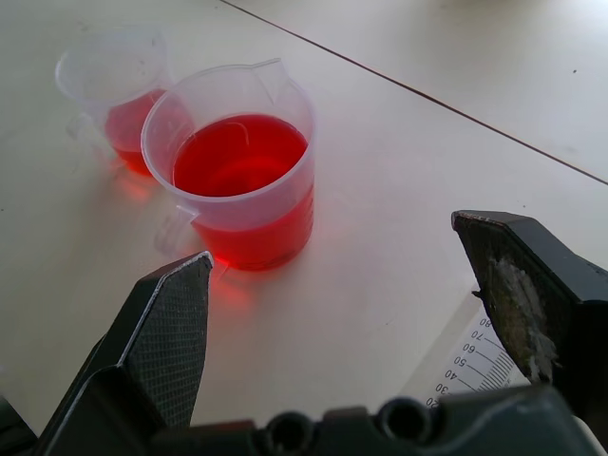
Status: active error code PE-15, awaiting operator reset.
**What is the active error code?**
The active error code is PE-15.

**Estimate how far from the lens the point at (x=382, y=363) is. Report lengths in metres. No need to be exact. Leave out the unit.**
0.23

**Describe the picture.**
Two translucent plastic measuring jugs holding red liquid stand on a pale surface, with dark gripper jaws in front and a white item with printed graduations at the lower right.

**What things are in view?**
Two plastic jugs, red liquid, gripper jaws, a graduated item

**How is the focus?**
The jugs are fairly clear, but the nearest part of the gripper at the bottom is blurry.

